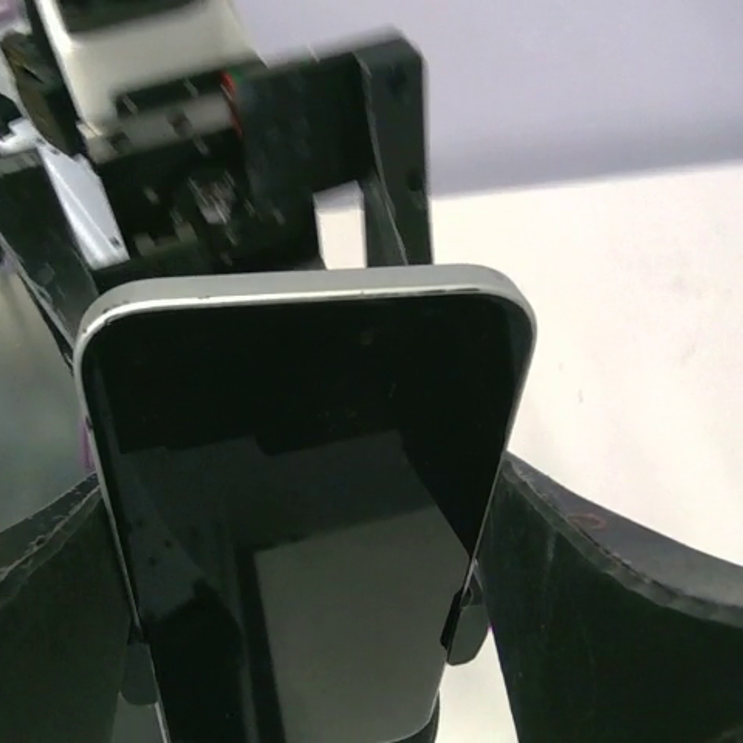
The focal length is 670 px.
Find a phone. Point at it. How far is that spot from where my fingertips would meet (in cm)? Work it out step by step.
Where the fingertips would meet: at (307, 457), depth ≈ 14.9 cm
Phone: at (301, 393), depth ≈ 10.4 cm
Forward = object depth - fingertip depth = 10.4 - 14.9 = -4.5 cm
Right of the fingertips ≈ -0.1 cm
Down from the fingertips ≈ -1.5 cm
Total distance = √(forward² + right² + down²) = √((-4.5)² + (-0.1)² + (-1.5)²) = 4.7 cm
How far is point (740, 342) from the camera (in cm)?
62.8
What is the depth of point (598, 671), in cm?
8.5
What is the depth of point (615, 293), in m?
0.673
